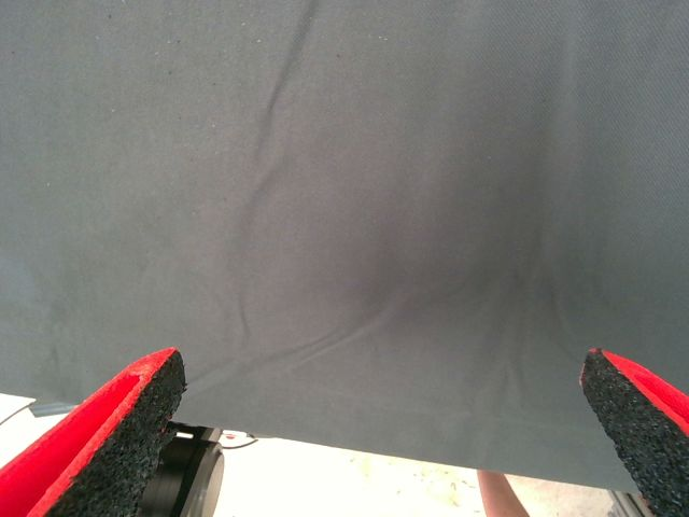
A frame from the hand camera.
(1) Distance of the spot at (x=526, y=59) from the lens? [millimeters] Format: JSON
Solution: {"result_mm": 175}
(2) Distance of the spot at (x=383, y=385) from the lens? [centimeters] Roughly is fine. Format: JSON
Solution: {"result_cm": 25}
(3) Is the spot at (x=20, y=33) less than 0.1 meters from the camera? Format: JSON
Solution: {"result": false}
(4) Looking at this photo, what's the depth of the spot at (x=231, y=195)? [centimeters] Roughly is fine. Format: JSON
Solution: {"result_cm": 21}
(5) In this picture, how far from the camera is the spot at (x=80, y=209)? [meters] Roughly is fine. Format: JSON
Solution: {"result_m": 0.21}
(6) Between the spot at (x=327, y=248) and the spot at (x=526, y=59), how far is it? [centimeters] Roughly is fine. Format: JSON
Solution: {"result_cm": 12}
